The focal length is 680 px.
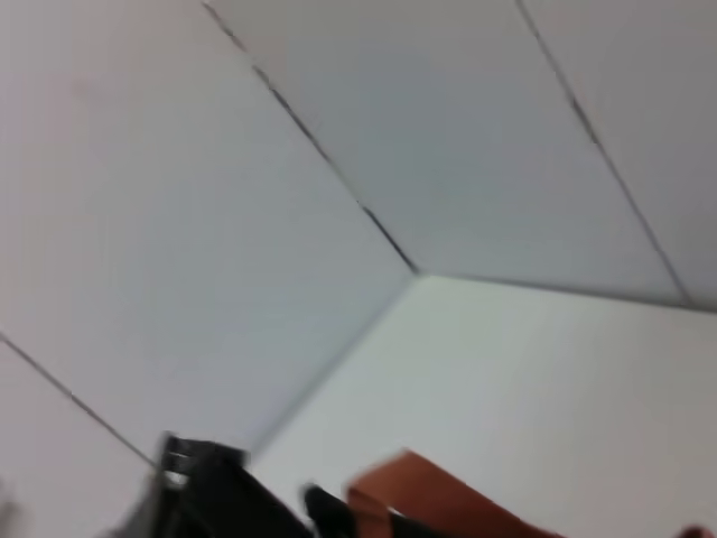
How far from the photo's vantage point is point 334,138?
2.680ft

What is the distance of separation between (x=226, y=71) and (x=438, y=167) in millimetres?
295

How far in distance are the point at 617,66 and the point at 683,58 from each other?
0.151 feet

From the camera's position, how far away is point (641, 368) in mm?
558

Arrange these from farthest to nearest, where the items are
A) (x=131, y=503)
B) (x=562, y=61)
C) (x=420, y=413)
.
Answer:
(x=131, y=503) → (x=420, y=413) → (x=562, y=61)

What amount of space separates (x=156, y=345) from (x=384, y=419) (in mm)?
282

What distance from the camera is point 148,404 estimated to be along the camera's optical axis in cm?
79.3

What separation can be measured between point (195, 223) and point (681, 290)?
524 mm

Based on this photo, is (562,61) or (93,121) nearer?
(562,61)

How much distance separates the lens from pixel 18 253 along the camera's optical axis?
0.71 m

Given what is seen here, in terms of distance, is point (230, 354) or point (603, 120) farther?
point (230, 354)

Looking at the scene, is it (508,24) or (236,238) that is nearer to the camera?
(508,24)

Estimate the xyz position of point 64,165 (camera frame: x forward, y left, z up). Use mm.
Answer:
(728, 321, 112)

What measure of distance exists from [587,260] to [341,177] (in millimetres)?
362

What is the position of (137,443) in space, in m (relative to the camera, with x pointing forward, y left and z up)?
(0.792, 0.265, -0.200)

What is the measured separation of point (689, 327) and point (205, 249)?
52.4 cm

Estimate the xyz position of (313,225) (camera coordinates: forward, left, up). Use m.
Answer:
(0.873, 0.068, 0.058)

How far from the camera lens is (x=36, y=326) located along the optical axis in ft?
2.40

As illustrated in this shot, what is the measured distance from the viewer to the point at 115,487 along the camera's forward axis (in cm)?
78.3

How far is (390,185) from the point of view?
799 millimetres

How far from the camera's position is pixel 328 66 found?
692 mm

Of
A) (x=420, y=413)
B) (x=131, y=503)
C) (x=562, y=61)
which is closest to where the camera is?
(x=562, y=61)

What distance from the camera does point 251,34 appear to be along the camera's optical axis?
775 mm
